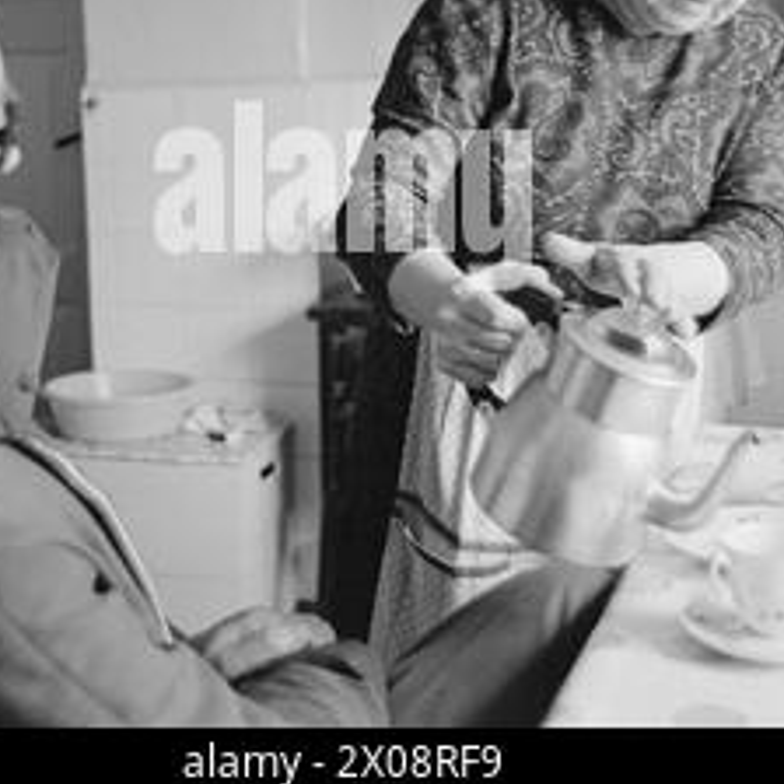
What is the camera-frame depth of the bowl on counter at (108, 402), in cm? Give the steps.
Edge pixels: (42, 402), (194, 402)
True size across the line of sight ≈ 35.7 cm
Size in pixels = 194 − 42 = 152 px
Focal length ≈ 1490 px
Distance from the camera = focal length × true size / size in pixels = 1490 × 35.7 / 152 = 350.0 cm
